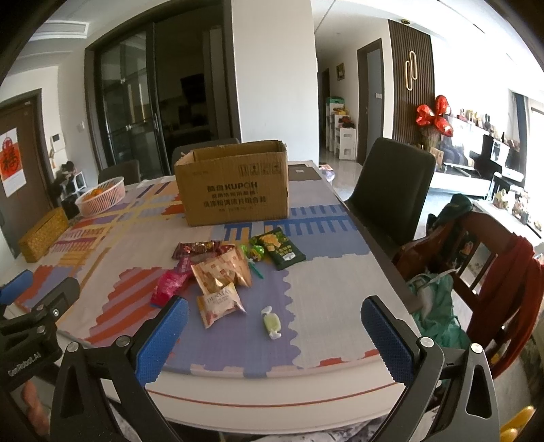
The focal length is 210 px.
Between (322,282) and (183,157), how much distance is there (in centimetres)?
39.1

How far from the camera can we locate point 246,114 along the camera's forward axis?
136.1cm

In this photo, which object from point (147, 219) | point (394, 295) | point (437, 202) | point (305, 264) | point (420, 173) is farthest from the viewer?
point (437, 202)

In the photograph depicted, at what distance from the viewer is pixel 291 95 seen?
50.75 inches

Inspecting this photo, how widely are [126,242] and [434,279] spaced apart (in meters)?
0.778

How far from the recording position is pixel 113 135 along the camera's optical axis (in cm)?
144.3

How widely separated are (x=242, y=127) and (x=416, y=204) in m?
1.304

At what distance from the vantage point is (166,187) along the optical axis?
0.721m

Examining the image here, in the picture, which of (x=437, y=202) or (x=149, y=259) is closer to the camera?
(x=149, y=259)

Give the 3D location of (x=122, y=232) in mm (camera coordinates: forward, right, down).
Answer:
(467, -422, -6)

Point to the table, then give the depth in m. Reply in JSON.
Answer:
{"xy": [306, 384], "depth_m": 0.180}

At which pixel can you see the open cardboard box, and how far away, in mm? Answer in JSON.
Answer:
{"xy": [235, 189], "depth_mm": 409}

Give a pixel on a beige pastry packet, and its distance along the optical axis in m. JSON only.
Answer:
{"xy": [219, 304], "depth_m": 0.250}

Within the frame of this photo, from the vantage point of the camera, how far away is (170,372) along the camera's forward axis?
0.188 meters

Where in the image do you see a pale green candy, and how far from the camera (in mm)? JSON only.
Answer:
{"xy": [271, 322], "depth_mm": 240}

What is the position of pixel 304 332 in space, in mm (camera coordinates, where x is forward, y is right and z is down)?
(235, 35, 120)

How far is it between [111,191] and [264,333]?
777 mm

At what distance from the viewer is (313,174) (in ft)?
2.314

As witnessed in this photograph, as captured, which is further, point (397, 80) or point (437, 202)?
point (437, 202)

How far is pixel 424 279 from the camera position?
43.8 cm

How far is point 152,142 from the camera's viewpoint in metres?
1.544
